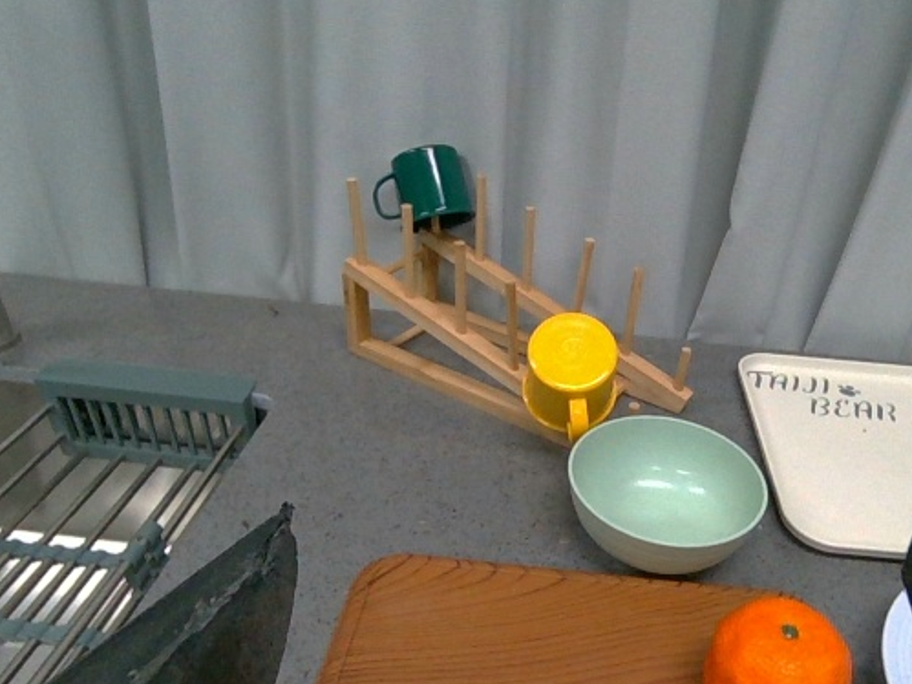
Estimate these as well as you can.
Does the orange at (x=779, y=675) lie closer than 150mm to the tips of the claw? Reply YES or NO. NO
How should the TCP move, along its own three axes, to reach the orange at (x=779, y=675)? right by 114mm, then down by 225mm, then forward by 165mm
